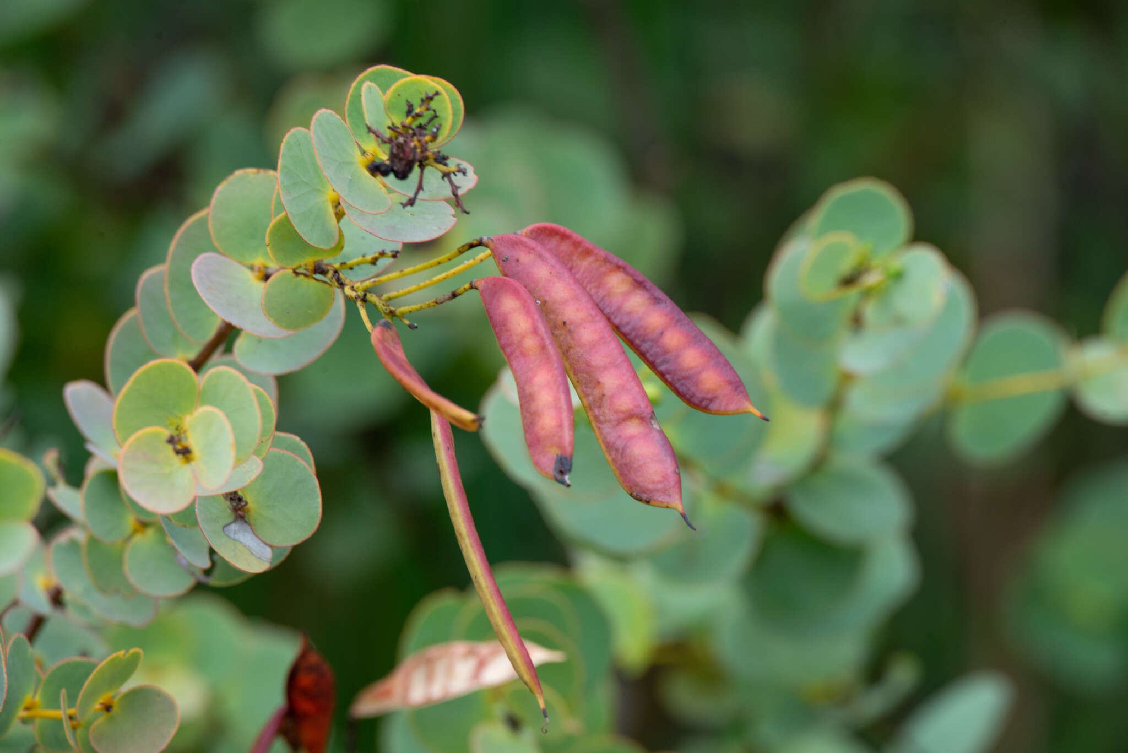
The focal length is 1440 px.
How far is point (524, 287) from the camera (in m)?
0.256
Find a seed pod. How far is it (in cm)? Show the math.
Location: (481, 560)
Edges: (431, 411), (546, 720)
Size in the image = √((546 - 431)² + (720 - 411)²) = 330 px
True size ≈ 5.7 cm
Distance from the camera = focal length · true size / size in the image = 1440 · 5.7 / 330 = 24.9 cm
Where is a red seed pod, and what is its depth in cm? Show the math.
Location: (597, 373)
Edges: (518, 235), (687, 521)
Size in the image = √((687 - 518)² + (521 - 235)²) = 332 px
True size ≈ 5.8 cm
Distance from the camera = focal length · true size / size in the image = 1440 · 5.8 / 332 = 25.2 cm
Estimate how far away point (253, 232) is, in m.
0.289
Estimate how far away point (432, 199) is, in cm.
27.4
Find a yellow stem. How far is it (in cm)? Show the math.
Location: (419, 266)
Edges: (357, 288), (482, 243)
Size in the image = √((482 - 357)² + (288 - 243)²) = 133 px
True size ≈ 2.4 cm
Distance from the camera = focal length · true size / size in the image = 1440 · 2.4 / 133 = 26.0 cm
